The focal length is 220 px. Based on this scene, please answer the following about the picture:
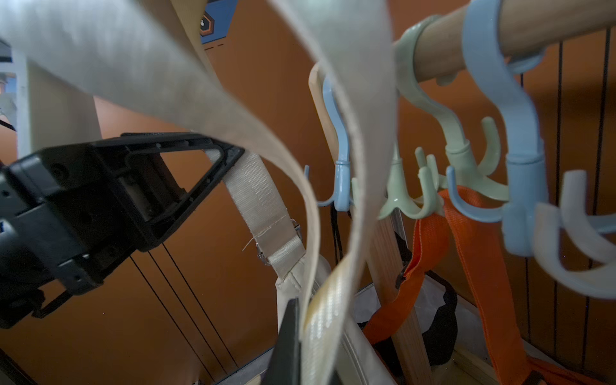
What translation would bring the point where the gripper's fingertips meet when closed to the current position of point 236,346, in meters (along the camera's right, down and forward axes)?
(-0.194, 0.391, 0.549)

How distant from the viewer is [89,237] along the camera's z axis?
0.364 ft

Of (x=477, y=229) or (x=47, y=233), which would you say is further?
(x=477, y=229)

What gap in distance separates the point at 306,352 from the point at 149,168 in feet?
0.452

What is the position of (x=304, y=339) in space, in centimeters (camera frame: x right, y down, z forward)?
(0.1, 4.6, 7.0)

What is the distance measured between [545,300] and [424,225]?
0.432 metres

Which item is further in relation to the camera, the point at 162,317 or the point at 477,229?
the point at 162,317

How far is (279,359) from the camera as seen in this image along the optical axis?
63mm

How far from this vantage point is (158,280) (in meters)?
0.542

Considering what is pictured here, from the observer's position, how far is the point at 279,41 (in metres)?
0.521

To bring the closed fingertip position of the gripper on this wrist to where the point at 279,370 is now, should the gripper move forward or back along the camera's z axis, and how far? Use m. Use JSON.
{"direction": "back", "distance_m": 0.035}

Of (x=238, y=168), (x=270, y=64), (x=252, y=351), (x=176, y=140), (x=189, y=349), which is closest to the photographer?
(x=176, y=140)

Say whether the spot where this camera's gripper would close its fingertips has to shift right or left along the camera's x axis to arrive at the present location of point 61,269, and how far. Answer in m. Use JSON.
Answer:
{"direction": "left", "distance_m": 0.116}

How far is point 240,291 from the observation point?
61.4 cm

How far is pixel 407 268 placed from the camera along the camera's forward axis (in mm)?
208

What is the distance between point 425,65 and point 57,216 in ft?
0.670

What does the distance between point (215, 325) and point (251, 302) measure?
0.363 feet

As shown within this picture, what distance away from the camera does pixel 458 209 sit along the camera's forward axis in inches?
6.06

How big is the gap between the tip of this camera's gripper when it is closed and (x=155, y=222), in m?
0.104

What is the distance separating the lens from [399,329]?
1.011 ft

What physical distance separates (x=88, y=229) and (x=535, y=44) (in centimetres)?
22.2

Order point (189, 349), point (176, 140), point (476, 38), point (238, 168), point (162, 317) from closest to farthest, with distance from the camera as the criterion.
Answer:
point (476, 38), point (176, 140), point (238, 168), point (162, 317), point (189, 349)

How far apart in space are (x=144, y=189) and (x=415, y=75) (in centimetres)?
18.0

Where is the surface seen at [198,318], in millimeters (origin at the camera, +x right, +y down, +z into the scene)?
(-282, 335, 593)

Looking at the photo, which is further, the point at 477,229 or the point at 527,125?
the point at 477,229

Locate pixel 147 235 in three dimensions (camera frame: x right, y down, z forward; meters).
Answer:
(-0.095, 0.027, 0.133)

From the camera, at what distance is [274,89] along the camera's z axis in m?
0.537
